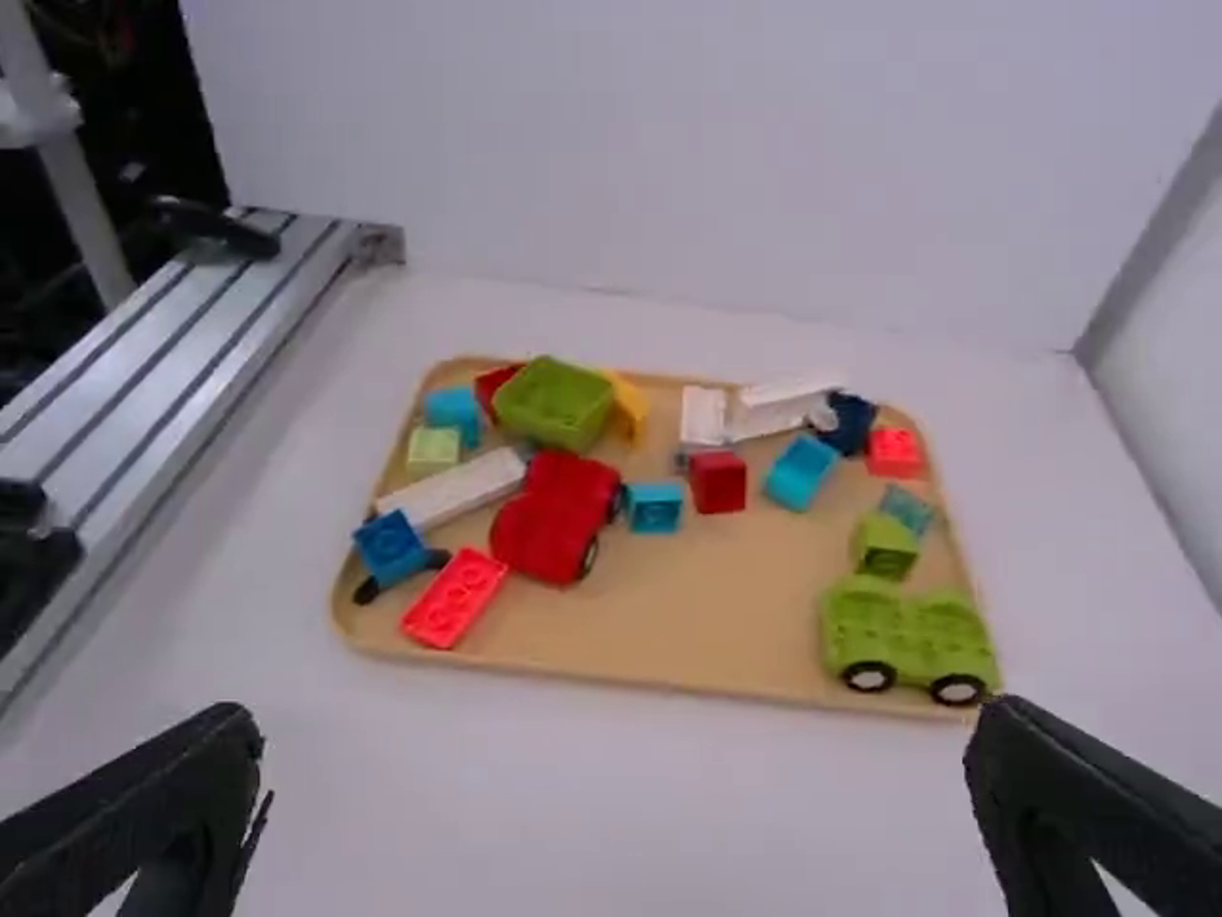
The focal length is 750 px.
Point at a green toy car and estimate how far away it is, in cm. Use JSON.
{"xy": [884, 640], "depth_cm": 40.7}
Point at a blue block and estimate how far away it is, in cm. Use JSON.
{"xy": [655, 505], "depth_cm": 47.1}
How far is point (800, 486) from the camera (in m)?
0.500
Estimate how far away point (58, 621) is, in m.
0.380
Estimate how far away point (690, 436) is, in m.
0.541
